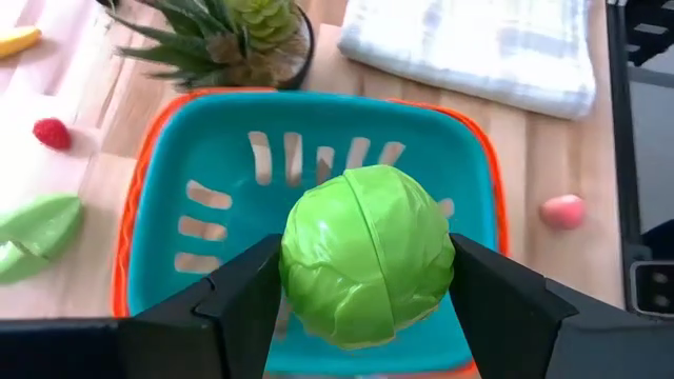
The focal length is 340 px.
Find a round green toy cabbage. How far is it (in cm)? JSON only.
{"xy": [369, 253], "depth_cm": 8.4}
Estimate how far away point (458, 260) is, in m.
0.10
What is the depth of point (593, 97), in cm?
32.8
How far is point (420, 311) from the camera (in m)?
0.09
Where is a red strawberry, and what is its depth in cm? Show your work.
Location: (50, 131)
Edges: (47, 146), (59, 121)
Size in pixels = sqrt((59 - 47)**2 + (146 - 121)**2) = 28 px
Actual size ~ 2.3 cm
Distance = focal length * actual size / size in pixels = 340 * 2.3 / 28 = 27.9 cm
